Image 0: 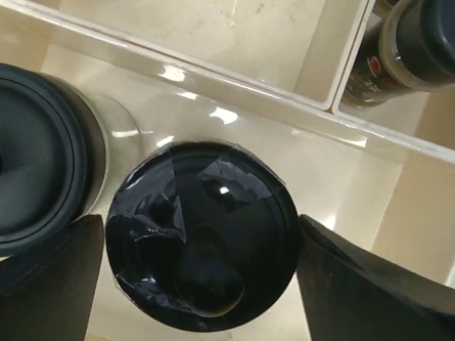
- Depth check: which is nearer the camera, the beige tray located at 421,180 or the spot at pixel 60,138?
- the spot at pixel 60,138
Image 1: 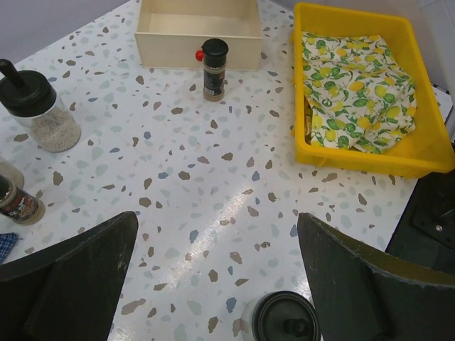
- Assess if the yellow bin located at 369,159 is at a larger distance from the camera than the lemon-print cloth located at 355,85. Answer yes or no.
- no
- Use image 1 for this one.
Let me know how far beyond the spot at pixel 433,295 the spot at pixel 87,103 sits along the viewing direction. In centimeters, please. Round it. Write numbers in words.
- forty-three centimetres
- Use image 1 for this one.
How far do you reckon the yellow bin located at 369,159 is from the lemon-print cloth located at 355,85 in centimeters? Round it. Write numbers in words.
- sixteen centimetres
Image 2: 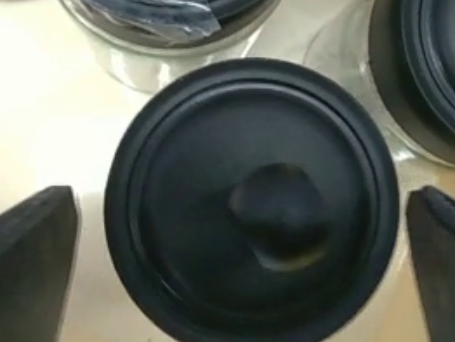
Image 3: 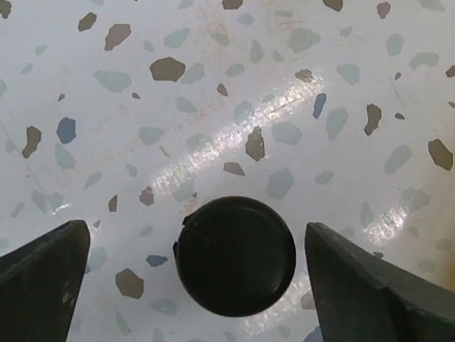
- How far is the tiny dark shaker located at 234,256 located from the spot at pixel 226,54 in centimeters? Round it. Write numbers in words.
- fifteen centimetres
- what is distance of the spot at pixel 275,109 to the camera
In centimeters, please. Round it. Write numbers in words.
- twenty-five centimetres
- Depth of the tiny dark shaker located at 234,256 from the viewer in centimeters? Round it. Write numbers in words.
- thirteen centimetres
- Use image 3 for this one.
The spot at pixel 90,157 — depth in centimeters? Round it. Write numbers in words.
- twenty-four centimetres
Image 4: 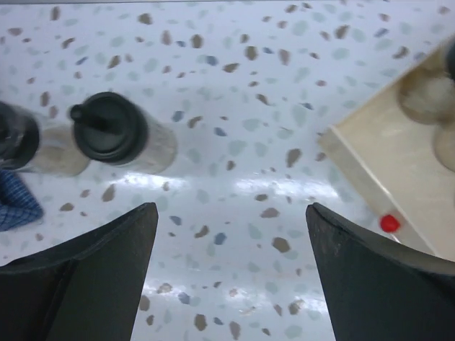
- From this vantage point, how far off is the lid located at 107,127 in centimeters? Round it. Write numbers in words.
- twenty-four centimetres
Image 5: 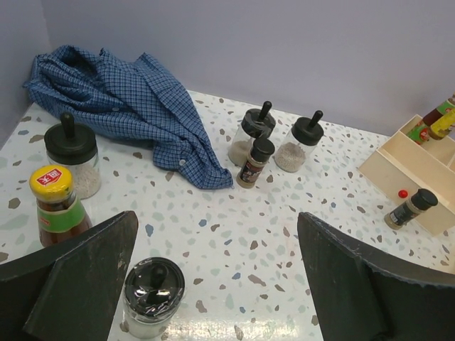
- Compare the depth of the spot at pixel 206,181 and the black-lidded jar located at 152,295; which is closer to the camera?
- the black-lidded jar located at 152,295
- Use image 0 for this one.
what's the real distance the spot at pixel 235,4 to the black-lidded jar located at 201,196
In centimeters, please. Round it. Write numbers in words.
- fifteen centimetres
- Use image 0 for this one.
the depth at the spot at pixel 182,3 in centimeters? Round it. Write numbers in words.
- twenty-three centimetres
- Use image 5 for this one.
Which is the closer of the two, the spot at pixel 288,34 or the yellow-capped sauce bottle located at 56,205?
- the yellow-capped sauce bottle located at 56,205
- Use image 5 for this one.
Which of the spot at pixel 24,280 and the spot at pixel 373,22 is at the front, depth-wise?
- the spot at pixel 24,280
